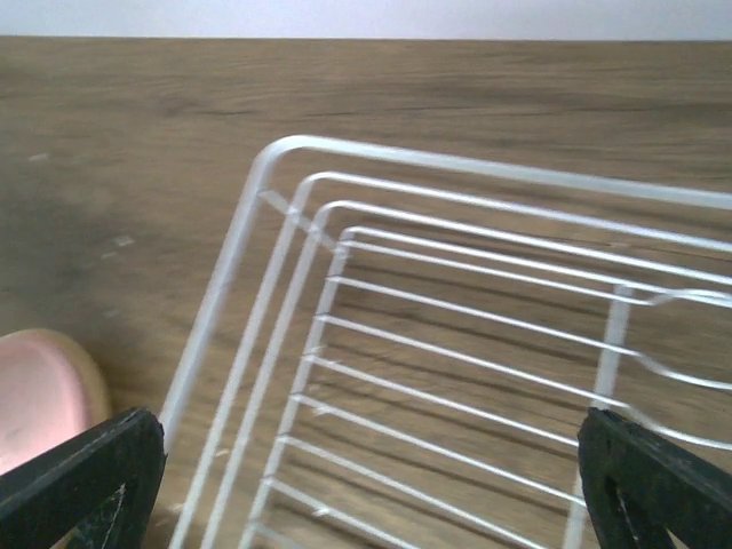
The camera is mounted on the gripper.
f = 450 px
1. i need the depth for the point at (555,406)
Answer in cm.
28.5 centimeters.
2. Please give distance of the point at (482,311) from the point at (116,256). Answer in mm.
343 millimeters.
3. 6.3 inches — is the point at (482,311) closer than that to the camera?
No.
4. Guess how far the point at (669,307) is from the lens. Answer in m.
0.283 meters.
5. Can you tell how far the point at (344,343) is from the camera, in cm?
33.7 centimeters.
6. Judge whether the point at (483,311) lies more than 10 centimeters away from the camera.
Yes.
